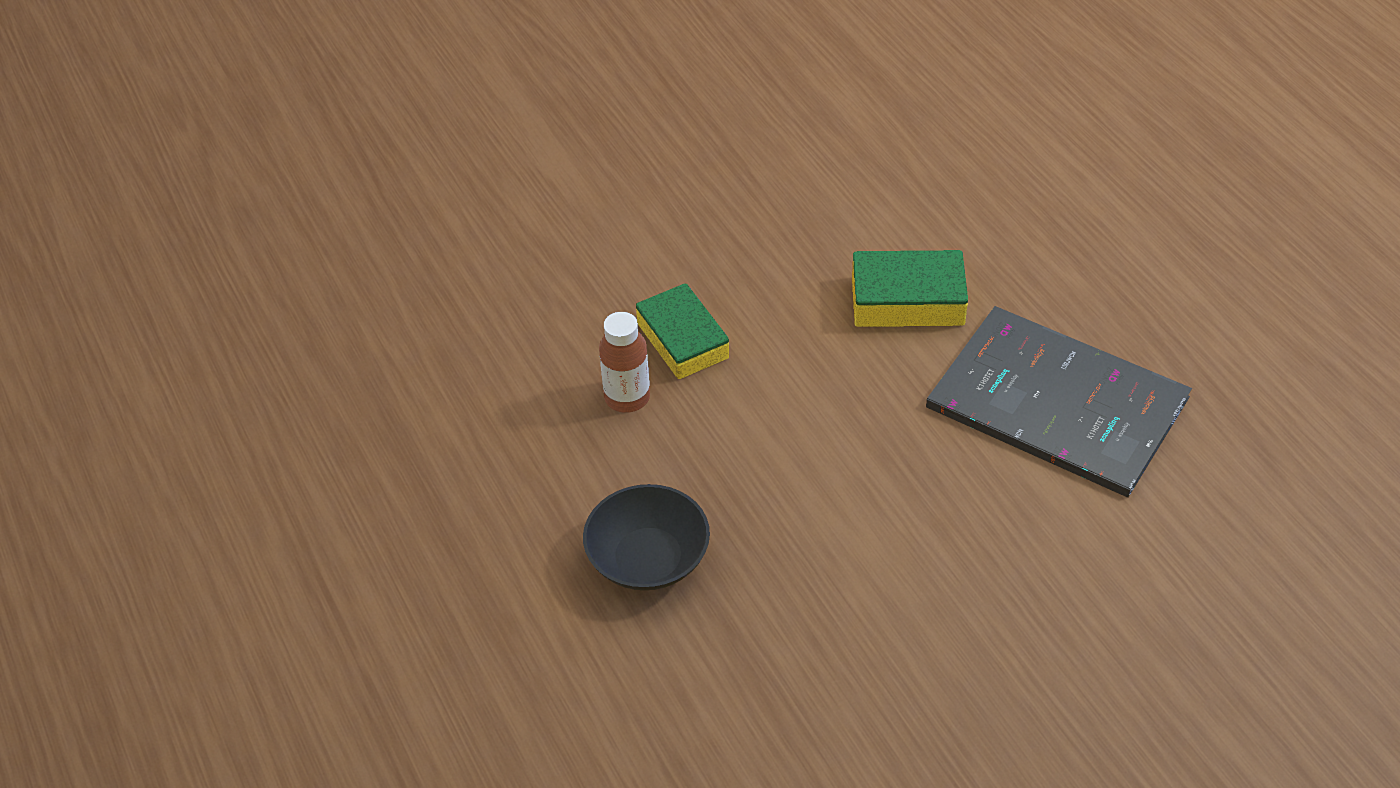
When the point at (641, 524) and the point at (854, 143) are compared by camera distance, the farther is the point at (854, 143).
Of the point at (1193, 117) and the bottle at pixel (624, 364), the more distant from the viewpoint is the point at (1193, 117).
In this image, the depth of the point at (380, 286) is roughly 1.77 m.
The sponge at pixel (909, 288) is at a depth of 1.69 m.
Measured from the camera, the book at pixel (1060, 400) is 1.63 m away.
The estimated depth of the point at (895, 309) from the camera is 1.69 m.
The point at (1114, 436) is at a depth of 1.60 m.
